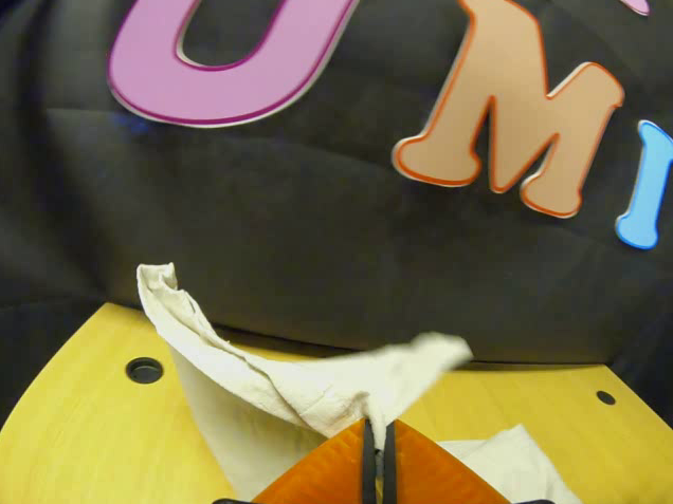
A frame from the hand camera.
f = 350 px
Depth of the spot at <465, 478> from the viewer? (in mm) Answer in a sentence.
The z-distance from the camera to the spot at <465, 478> is 78 millimeters.
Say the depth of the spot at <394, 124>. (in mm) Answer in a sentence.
The spot at <394, 124> has a depth from the camera of 315 millimeters.
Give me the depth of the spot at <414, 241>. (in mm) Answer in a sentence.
The estimated depth of the spot at <414, 241> from the camera is 392 millimeters.
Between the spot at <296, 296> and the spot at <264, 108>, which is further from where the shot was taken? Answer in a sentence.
Between the spot at <264, 108> and the spot at <296, 296>, the more distant from the lens is the spot at <296, 296>.
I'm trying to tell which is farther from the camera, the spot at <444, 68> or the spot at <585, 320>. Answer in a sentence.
Of the pair the spot at <444, 68> and the spot at <585, 320>, the one farther out is the spot at <585, 320>.
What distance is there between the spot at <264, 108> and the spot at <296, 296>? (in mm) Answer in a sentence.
The segment joining the spot at <264, 108> and the spot at <296, 296> has a length of 262 millimeters.
